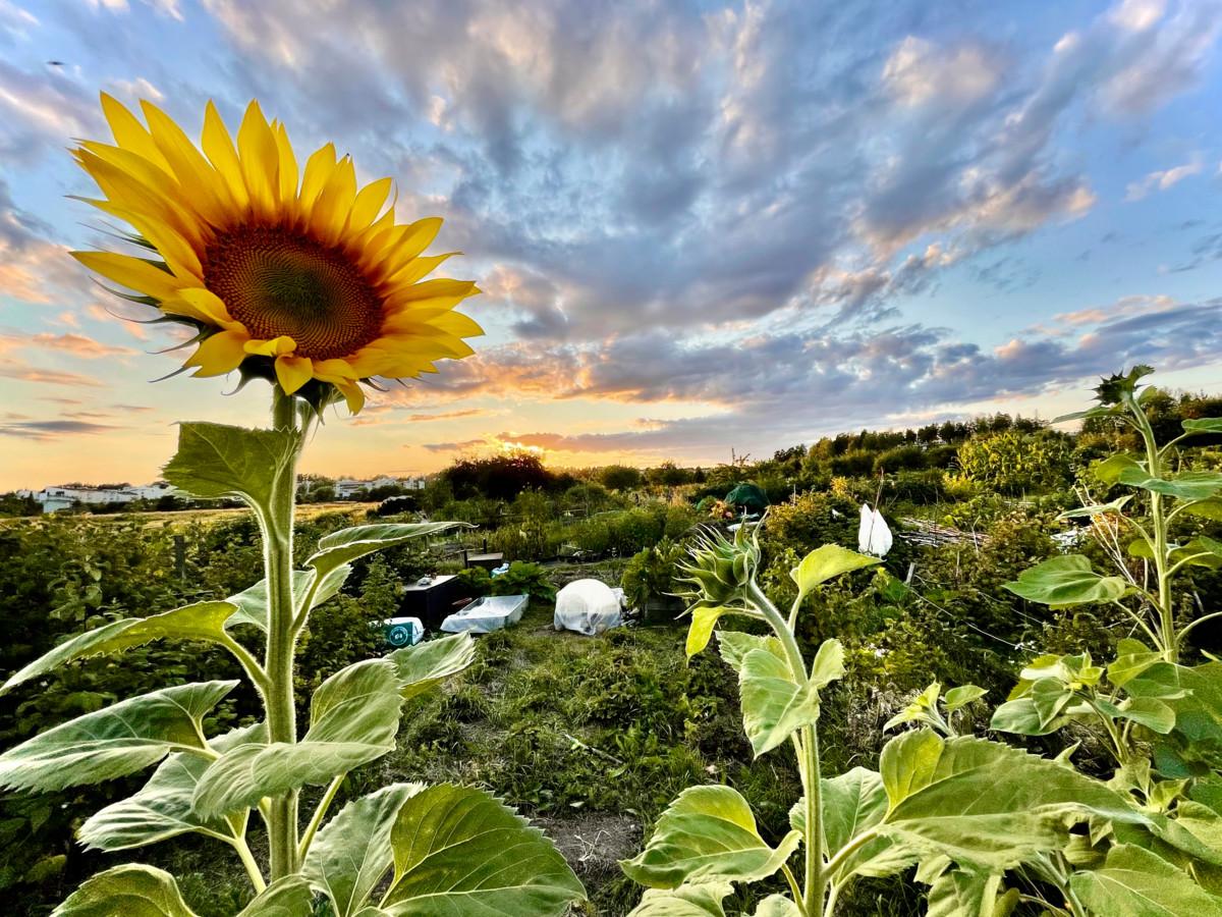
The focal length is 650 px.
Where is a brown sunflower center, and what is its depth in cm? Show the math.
Position in the image: (293, 289)
Endpoints: (208, 249), (378, 330)
Size in the image = √((378 - 208)² + (330 - 249)²) = 188 px
True size ≈ 13.2 cm
Distance from the camera = focal length × true size / size in the image = 650 × 13.2 / 188 = 45.6 cm
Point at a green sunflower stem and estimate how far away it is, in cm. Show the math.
Position in the image: (281, 642)
Endpoints: (277, 385), (281, 876)
Size in the image = √((281 - 277)² + (876 - 385)²) = 491 px
True size ≈ 30.8 cm
Distance from the camera = focal length × true size / size in the image = 650 × 30.8 / 491 = 40.8 cm
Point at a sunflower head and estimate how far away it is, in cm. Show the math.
Position in the image: (271, 256)
Endpoints: (77, 149), (458, 359)
Size in the image = √((458 - 77)² + (359 - 149)²) = 435 px
True size ≈ 29.7 cm
Distance from the camera = focal length × true size / size in the image = 650 × 29.7 / 435 = 44.4 cm
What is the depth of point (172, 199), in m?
0.41
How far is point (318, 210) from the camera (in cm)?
49.0
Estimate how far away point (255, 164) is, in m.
0.46
